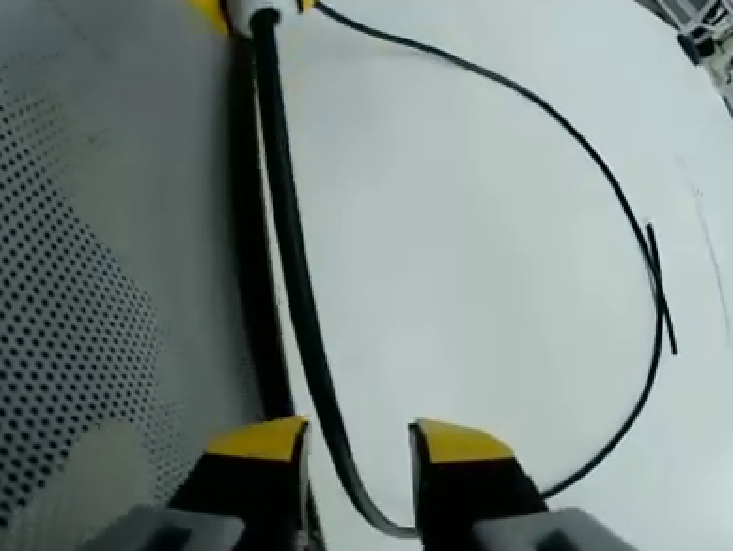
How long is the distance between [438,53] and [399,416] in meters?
0.293

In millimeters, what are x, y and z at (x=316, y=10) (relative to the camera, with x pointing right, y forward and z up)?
(-43, 284, 226)

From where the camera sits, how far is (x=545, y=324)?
10.69 inches

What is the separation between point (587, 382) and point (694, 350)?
21.0 centimetres

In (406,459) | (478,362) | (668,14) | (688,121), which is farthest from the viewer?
(668,14)

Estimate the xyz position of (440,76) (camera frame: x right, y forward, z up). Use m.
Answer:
(0.063, 0.303, 0.169)

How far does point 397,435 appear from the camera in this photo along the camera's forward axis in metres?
0.220

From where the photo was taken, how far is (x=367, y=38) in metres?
0.291

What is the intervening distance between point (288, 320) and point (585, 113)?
0.376 metres

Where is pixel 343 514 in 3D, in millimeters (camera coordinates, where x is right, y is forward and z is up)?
(-13, 198, -137)

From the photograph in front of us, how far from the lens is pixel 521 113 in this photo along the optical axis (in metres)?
0.324

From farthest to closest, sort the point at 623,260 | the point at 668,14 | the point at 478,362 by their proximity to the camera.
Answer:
1. the point at 668,14
2. the point at 623,260
3. the point at 478,362

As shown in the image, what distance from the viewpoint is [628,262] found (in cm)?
32.2

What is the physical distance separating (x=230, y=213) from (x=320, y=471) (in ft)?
0.536

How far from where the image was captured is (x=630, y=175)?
1.187 ft

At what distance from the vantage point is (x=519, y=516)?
6.3 cm

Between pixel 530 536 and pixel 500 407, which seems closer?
pixel 530 536

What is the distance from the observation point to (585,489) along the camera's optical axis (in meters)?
0.247

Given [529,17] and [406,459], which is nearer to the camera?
[406,459]

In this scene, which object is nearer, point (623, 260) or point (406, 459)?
point (406, 459)

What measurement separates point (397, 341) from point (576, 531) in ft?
0.599

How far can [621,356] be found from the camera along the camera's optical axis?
290 millimetres

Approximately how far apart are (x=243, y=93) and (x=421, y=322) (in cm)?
21.0
